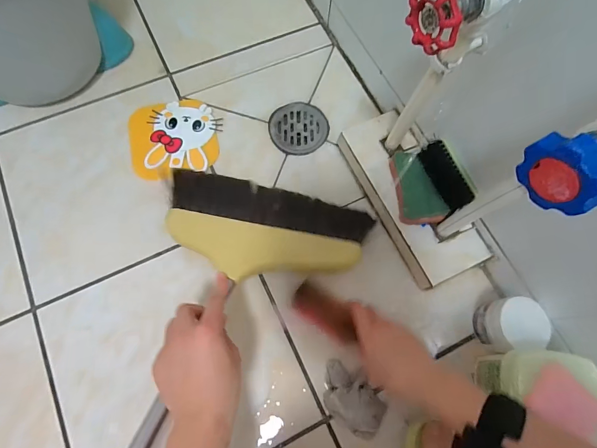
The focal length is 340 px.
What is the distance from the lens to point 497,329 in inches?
17.03

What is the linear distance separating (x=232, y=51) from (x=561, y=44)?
1.692ft

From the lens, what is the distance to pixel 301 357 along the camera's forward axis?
46.8 cm

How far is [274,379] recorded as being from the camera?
1.539ft

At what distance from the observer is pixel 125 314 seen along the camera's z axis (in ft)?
1.564

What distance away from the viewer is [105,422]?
16.93 inches

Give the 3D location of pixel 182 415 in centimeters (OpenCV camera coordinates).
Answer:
(-10.2, 16.7, 29.6)

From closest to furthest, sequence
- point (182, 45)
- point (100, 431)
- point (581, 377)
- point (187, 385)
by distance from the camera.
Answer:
1. point (187, 385)
2. point (581, 377)
3. point (100, 431)
4. point (182, 45)

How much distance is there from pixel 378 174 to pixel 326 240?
14.3 cm

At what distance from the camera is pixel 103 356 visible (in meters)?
0.455

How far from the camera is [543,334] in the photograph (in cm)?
43.2

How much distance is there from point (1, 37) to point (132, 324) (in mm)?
433

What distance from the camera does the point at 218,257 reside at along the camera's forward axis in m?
0.430

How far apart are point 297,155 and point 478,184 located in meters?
0.279

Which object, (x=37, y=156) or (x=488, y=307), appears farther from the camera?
(x=37, y=156)

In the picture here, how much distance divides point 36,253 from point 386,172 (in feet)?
1.772

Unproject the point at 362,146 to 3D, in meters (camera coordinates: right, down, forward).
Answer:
(0.102, -0.124, 0.543)

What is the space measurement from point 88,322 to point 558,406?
1.867 feet

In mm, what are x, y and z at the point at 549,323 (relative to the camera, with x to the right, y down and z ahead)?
(322, 128, 434)

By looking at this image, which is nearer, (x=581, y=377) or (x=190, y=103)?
(x=581, y=377)

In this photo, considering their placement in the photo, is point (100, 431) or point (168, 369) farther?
point (100, 431)

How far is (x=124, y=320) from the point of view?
47.4cm

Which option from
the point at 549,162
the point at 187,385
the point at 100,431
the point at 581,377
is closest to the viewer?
the point at 549,162
